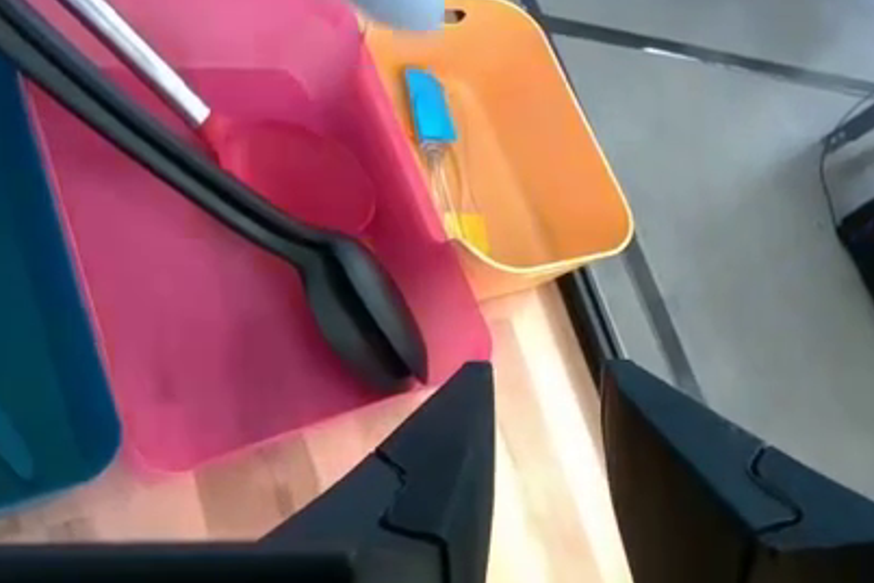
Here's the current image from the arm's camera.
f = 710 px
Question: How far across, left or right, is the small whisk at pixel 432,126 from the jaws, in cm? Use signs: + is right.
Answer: -5.4

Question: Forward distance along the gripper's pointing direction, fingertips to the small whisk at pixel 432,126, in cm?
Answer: 39.9

